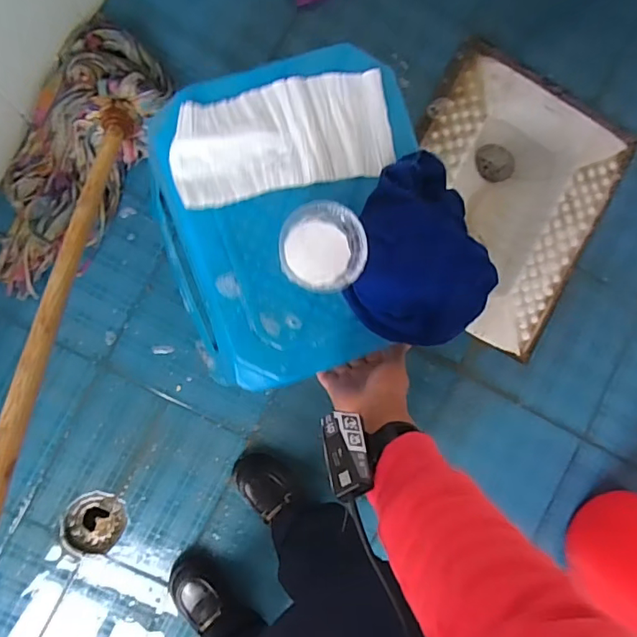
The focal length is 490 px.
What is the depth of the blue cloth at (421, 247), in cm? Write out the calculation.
Endpoints: (420, 149), (420, 346)
Physical size ≈ 18.3 cm
Size in the image = 346 − 149 = 197 px
Distance = focal length × physical size / size in the image = 490 × 18.3 / 197 = 45.5 cm
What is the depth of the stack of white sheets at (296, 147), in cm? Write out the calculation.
Endpoints: (168, 161), (388, 116)
Physical size ≈ 21.2 cm
Size in the image = √((388 − 168)² + (161 − 116)²) = 225 px
Distance = focal length × physical size / size in the image = 490 × 21.2 / 225 = 46.2 cm
